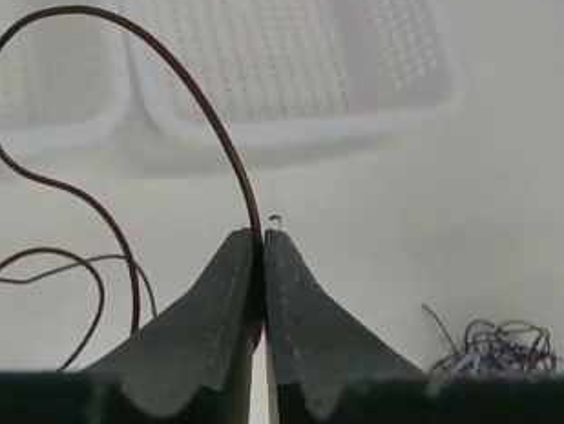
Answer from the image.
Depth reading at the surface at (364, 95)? 25.2 inches
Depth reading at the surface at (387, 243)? 24.2 inches
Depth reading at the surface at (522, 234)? 26.6 inches
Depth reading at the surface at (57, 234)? 20.0 inches
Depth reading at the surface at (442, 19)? 22.8 inches
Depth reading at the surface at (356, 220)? 24.0 inches
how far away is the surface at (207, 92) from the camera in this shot 23.0 inches
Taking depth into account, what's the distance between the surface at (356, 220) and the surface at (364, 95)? 4.5 inches
